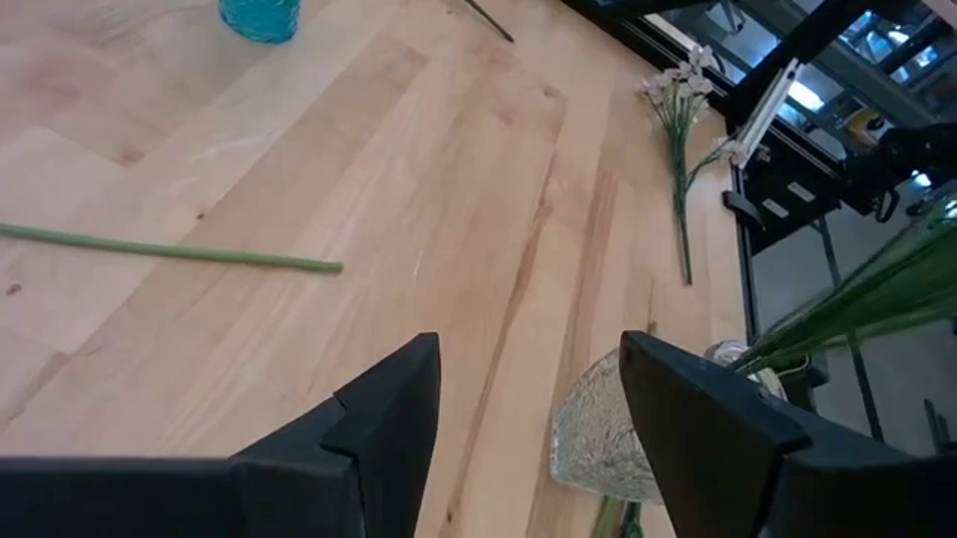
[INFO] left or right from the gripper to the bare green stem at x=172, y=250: Left.
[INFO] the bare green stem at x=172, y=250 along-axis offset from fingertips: 0.146 metres.
